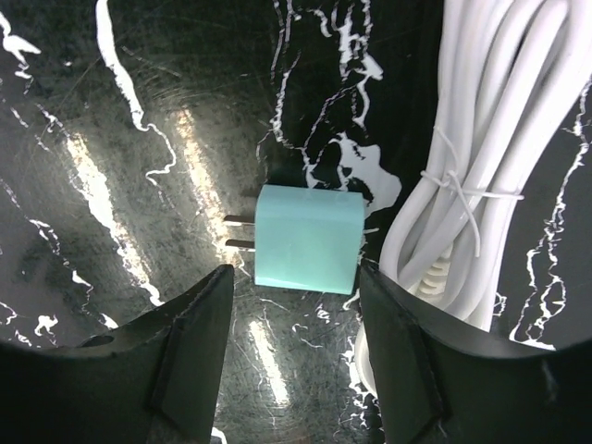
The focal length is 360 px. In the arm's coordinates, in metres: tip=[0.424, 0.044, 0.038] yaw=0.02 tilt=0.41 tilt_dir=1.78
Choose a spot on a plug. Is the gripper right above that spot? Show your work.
Plug: at (309, 228)
Going straight down, the gripper lands at: (295, 273)
Offset right in the image ≈ 0.005 m
Offset up in the image ≈ 0.020 m
Image right, in the arm's axes = (cos(yaw), sin(yaw)) = (cos(0.02), sin(0.02)) = (1.000, 0.020)
Image up, in the arm's axes = (-sin(yaw), cos(yaw)) = (-0.020, 1.000)
Move = offset right × image right + offset up × image up = 0.005 × (1.000, 0.020) + 0.020 × (-0.020, 1.000) = (0.005, 0.020) m
Goal = tip + move = (0.424, 0.044) + (0.005, 0.020) = (0.429, 0.064) m
Length of the move = √(0.005² + 0.020²) = 0.021 m
Lined up (within 0.02 m)? 0.021 ≥ 0.02, so no
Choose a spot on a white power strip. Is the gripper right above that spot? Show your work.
White power strip: at (514, 67)
Going straight down, the gripper lands at: (295, 273)
Offset right in the image ≈ 0.069 m
Offset up in the image ≈ 0.078 m
Image right, in the arm's axes = (cos(yaw), sin(yaw)) = (cos(0.02), sin(0.02)) = (1.000, 0.020)
Image up, in the arm's axes = (-sin(yaw), cos(yaw)) = (-0.020, 1.000)
Move = offset right × image right + offset up × image up = 0.069 × (1.000, 0.020) + 0.078 × (-0.020, 1.000) = (0.067, 0.079) m
Goal = tip + move = (0.424, 0.044) + (0.067, 0.079) = (0.491, 0.123) m
Length of the move = √(0.067² + 0.079²) = 0.104 m
Lined up (within 0.02 m)? 0.104 ≥ 0.02, so no
